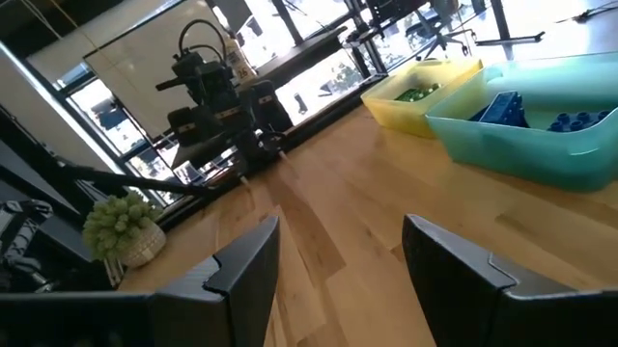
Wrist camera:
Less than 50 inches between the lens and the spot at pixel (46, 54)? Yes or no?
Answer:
no
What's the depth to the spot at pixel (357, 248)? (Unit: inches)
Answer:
It's 14.0 inches away.
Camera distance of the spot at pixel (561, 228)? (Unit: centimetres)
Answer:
Roughly 25.1 centimetres.
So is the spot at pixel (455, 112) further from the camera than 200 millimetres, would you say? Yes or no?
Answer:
yes
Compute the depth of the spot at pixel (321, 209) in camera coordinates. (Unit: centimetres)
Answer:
Somewhere near 46.7 centimetres.
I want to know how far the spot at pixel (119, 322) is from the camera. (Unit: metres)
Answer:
Its depth is about 0.036 metres.
